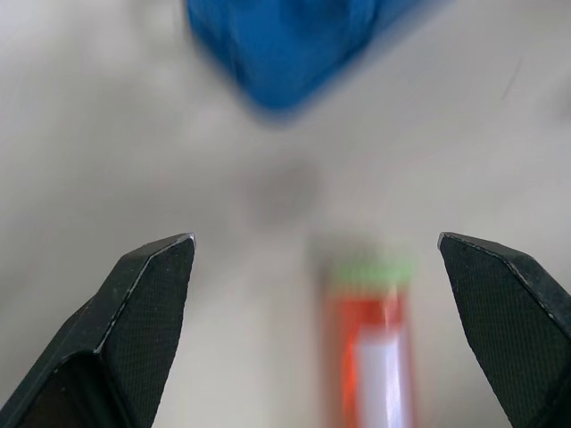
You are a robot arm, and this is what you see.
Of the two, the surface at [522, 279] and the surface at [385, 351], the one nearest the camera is the surface at [522, 279].
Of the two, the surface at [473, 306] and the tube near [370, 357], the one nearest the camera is the surface at [473, 306].
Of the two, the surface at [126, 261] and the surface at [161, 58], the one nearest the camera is the surface at [126, 261].
